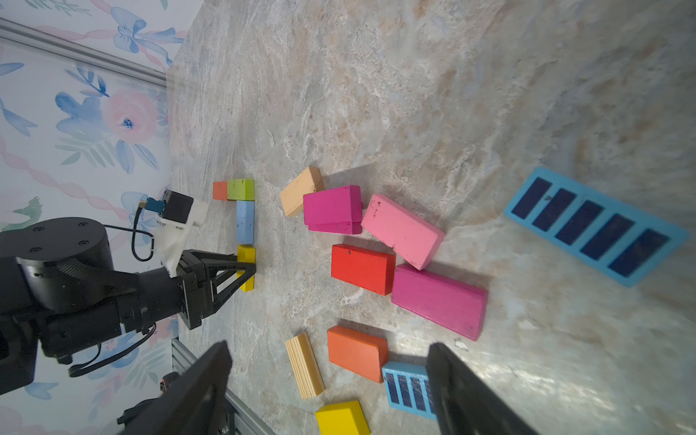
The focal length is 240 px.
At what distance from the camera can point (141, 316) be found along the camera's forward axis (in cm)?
26.5

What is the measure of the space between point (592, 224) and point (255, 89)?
15.12 inches

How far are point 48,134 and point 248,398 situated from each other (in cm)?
73.5

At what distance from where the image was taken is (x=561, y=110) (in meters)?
0.135

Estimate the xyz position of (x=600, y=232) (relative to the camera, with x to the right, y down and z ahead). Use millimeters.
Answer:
(128, 7, 116)

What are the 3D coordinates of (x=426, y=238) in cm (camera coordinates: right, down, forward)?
(6.7, 1.4, 17.3)

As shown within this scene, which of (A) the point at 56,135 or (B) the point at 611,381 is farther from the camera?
(A) the point at 56,135

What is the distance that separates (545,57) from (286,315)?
1.069 ft

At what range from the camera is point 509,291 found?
0.502 feet

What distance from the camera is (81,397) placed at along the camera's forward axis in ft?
1.904

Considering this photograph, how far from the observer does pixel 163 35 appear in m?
0.598

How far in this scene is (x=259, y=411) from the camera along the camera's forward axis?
0.370 meters

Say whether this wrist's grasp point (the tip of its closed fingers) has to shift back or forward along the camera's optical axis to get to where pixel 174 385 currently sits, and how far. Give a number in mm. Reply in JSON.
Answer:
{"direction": "back", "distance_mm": 24}

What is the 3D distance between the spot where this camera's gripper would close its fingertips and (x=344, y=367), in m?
0.158

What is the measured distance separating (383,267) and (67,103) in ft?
2.849

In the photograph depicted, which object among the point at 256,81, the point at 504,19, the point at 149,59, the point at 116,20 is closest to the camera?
the point at 504,19

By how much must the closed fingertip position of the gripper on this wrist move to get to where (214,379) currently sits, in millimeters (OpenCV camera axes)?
(-41, 1, -12)

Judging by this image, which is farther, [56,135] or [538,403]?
[56,135]

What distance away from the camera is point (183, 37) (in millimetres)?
604

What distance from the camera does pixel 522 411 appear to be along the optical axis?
0.492ft

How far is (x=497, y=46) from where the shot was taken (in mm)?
155

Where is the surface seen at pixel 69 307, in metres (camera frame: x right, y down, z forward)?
(-0.232, 0.074, 0.214)

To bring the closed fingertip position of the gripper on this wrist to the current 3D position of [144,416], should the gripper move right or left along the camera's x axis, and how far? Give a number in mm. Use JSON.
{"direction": "left", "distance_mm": 48}

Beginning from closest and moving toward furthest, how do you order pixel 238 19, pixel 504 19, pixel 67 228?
pixel 504 19 < pixel 67 228 < pixel 238 19

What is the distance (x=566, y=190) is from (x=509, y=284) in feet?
0.198

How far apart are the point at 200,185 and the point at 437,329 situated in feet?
1.700

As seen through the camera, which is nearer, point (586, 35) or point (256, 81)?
point (586, 35)
